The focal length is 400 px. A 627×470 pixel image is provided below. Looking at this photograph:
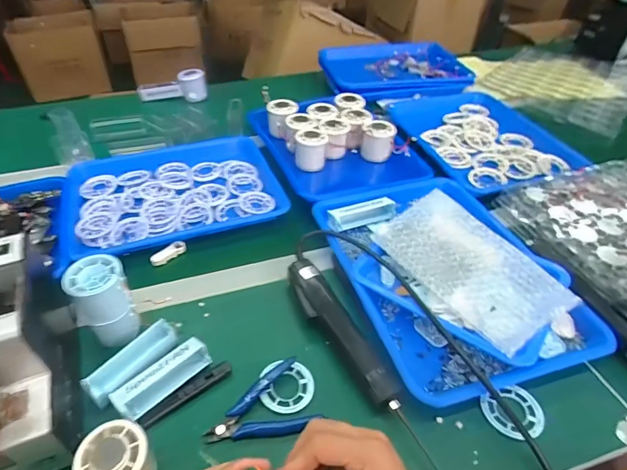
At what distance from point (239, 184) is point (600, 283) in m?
0.53

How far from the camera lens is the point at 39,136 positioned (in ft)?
3.14

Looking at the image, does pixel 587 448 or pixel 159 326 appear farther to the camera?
pixel 587 448

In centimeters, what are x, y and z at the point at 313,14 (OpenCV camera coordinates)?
(-0.3, -88.7, 161.8)

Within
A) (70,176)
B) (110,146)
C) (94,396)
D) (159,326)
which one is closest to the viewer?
(94,396)

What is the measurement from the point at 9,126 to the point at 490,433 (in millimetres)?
1143

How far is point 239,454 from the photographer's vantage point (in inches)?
15.29

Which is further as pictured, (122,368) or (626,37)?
(626,37)

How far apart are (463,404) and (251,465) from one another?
0.23 meters

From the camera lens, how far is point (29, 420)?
316 millimetres

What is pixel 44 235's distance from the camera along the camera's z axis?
0.57 m

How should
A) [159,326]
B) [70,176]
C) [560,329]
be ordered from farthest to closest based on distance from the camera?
[70,176], [560,329], [159,326]

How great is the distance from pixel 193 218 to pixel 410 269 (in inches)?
12.97

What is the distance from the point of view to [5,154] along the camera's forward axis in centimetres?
92.8

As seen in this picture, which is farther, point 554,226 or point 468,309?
point 554,226

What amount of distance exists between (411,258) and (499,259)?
0.10m

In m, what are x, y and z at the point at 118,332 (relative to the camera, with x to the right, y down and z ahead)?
(-0.235, 0.118, 0.465)

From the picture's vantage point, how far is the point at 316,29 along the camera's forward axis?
1628 mm

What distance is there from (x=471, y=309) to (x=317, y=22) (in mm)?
1481

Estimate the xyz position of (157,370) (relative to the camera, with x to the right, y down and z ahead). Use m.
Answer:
(-0.164, 0.142, 0.406)

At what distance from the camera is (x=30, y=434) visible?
31.1 cm

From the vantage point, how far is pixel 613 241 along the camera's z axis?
22.57 inches

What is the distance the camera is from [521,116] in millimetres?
878
